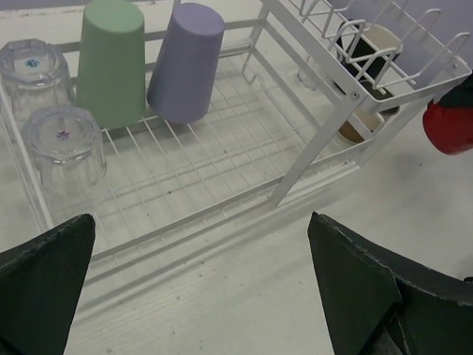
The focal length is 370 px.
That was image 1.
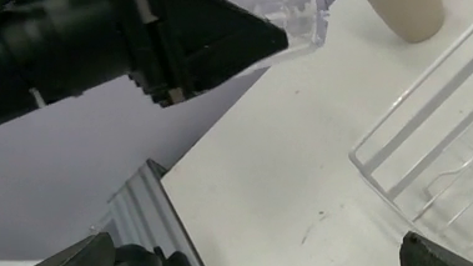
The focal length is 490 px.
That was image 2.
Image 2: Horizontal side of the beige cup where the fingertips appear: left
